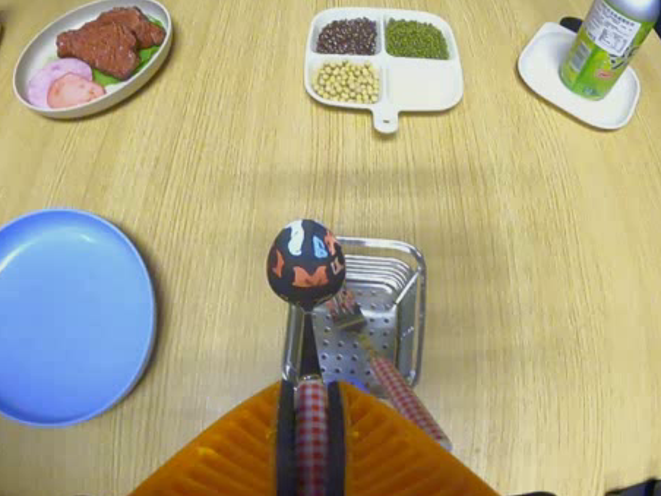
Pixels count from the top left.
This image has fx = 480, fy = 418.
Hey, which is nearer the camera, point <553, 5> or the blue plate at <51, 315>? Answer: blue plate at <51, 315>
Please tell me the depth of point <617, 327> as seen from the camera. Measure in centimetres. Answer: 33
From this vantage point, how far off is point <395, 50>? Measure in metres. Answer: 0.44
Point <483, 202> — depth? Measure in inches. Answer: 15
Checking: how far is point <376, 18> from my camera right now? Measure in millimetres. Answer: 462
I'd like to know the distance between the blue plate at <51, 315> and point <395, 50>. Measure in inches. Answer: 17
